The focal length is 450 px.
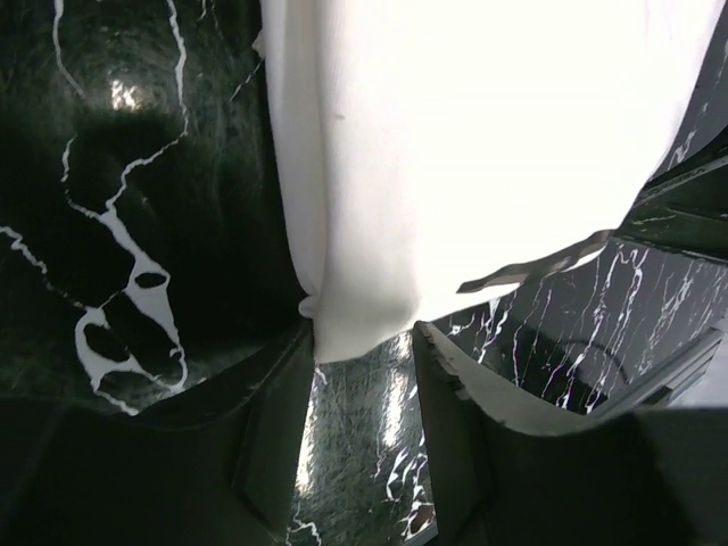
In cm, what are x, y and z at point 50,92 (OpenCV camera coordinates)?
(-6.3, -3.7, 8.7)

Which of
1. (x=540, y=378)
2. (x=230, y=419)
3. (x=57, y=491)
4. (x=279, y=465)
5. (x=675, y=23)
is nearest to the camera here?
(x=57, y=491)

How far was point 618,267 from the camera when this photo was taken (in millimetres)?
304

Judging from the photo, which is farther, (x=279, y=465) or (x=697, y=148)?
(x=697, y=148)

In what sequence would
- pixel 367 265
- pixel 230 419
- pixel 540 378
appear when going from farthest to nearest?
pixel 540 378 → pixel 367 265 → pixel 230 419

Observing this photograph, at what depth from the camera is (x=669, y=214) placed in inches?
8.94

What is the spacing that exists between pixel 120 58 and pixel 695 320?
2.012 feet

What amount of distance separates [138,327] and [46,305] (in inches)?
0.84

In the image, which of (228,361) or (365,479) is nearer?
(228,361)

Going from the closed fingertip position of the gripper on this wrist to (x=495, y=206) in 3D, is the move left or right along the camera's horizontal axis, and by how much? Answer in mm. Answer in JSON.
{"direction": "right", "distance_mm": 47}

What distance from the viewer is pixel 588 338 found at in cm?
32.2

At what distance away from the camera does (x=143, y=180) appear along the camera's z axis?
10.3 cm

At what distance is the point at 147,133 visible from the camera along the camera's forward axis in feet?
0.329

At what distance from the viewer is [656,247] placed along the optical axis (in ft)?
0.766

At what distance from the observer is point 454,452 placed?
8.2 cm

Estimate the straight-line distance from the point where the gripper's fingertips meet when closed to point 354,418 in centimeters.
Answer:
5.6

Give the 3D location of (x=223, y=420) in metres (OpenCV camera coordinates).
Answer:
(-0.021, 0.021, 0.066)

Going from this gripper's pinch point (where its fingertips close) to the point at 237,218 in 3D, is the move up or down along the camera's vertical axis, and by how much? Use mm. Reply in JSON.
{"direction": "up", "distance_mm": 35}

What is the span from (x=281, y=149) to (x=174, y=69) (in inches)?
1.18

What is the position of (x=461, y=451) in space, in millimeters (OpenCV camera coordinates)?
(17, 30, 77)

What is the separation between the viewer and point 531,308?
0.248 m

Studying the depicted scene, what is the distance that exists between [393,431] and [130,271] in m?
0.144

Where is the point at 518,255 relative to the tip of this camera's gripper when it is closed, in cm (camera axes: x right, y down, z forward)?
(6.0, -2.8, 2.0)

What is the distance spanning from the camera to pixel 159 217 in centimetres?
10.9

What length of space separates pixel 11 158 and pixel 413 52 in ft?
0.305

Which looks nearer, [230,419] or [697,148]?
[230,419]

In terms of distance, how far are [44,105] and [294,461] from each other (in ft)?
0.335
